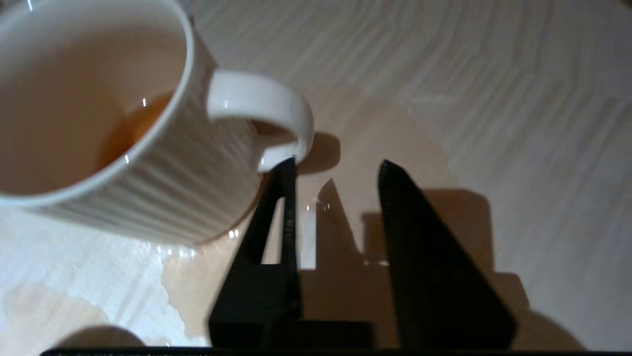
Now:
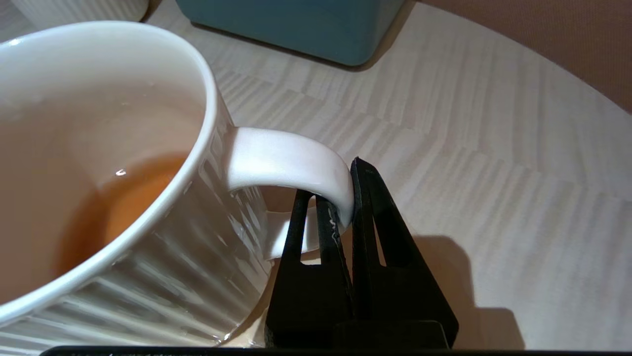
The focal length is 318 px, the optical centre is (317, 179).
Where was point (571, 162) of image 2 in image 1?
[567, 64]
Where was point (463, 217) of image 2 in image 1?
[456, 111]
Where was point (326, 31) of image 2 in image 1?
out of view
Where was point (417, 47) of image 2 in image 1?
out of view
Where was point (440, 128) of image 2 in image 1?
[446, 32]
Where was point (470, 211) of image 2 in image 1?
[463, 106]
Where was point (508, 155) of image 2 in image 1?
[507, 56]
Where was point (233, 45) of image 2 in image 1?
out of view
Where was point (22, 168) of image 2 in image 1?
[93, 52]
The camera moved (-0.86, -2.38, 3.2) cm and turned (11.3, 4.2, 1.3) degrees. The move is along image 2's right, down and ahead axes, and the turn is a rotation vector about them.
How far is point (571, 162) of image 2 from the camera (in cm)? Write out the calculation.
Match in image 1: (567, 64)
Lens distortion: small
Without the rotation = (567, 64) rotated by (-11.3, -4.2, -1.3) degrees = (519, 130)
Shift in x = 519 − 571 = -52 px
Pixels from centre = 519 − 317 = 202 px
Depth = (focal length × move right − pixels from centre × move ahead) ÷ shift = (318 × (-0.86) − 202 × 3.2) ÷ (-52) = (-273.48 − 646.4) ÷ (-52) = -919.88 ÷ (-52) = 17.7 cm
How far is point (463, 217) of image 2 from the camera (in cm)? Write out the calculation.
Match in image 1: (456, 111)
Lens distortion: small
Without the rotation = (456, 111) rotated by (-11.3, -4.2, -1.3) degrees = (425, 173)
Shift in y = 173 − 217 = -44 px
Pixels from centre = 173 − 179 = -6 px
Depth = (focal length × move down − pixels from centre × move ahead) ÷ shift = (318 × (-2.38) − (-6) × 3.2) ÷ (-44) = (-756.84 − (-19.2)) ÷ (-44) = -737.64 ÷ (-44) = 16.8 cm
